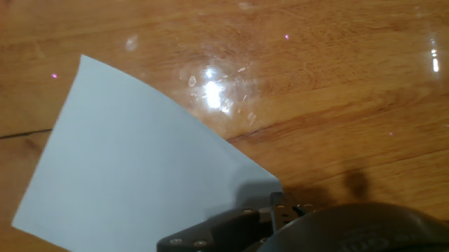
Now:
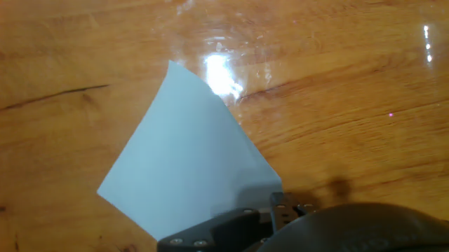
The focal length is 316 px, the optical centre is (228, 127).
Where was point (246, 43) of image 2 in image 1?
[225, 77]
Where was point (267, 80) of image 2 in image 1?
[250, 121]
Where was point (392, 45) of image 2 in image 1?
[400, 79]
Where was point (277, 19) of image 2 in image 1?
[262, 48]
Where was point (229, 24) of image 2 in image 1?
[204, 54]
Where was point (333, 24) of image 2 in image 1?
[329, 53]
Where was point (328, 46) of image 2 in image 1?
[324, 80]
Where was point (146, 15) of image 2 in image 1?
[103, 43]
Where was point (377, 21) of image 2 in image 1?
[382, 50]
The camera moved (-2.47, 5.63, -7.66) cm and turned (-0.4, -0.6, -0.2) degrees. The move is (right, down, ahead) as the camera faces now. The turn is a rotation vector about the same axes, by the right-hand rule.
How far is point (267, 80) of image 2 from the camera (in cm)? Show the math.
Match in image 1: (250, 121)
Lens distortion: small
Without the rotation = (250, 121) rotated by (0.4, 0.6, 0.2) degrees = (253, 119)
Shift in y = 119 − 80 = 39 px
Pixels from centre = 119 − 127 = -8 px
Depth = (focal length × move down − pixels from centre × move ahead) / shift = (316 × 5.63 − (-8) × (-7.66)) / 39 = (1779.08 − 61.28) / 39 = 1717.8 / 39 = 44.0 cm
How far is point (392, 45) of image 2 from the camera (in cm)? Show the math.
Match in image 1: (400, 79)
Lens distortion: small
Without the rotation = (400, 79) rotated by (0.4, 0.6, 0.2) degrees = (405, 77)
Shift in y = 77 − 45 = 32 px
Pixels from centre = 77 − 127 = -50 px
Depth = (focal length × move down − pixels from centre × move ahead) / shift = (316 × 5.63 − (-50) × (-7.66)) / 32 = (1779.08 − 383) / 32 = 1396.08 / 32 = 43.6 cm
